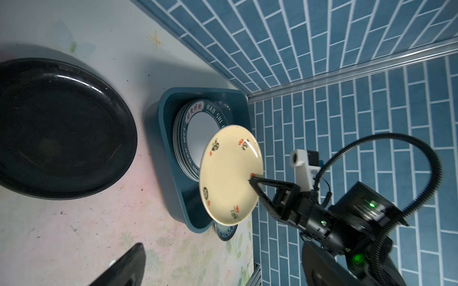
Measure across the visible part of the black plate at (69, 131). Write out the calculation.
Real size ≈ 14.7 cm
Edge pixels: (68, 64), (68, 198)
Size in the image = 198 − 64 = 134 px
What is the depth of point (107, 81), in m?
0.241
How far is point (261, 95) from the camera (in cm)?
72.4
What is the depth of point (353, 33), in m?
0.406
